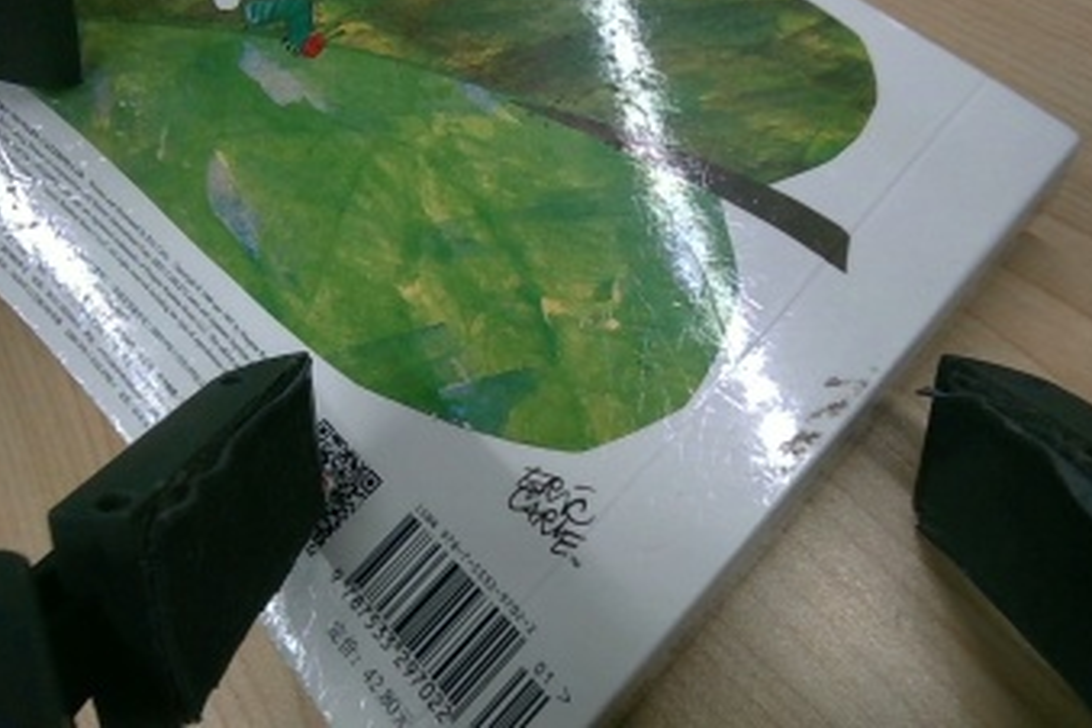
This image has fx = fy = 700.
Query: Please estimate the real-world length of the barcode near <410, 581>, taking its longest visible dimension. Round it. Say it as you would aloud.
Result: two centimetres
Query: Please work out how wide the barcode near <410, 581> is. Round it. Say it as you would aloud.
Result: one centimetre
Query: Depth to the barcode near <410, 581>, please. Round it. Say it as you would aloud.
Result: eight centimetres
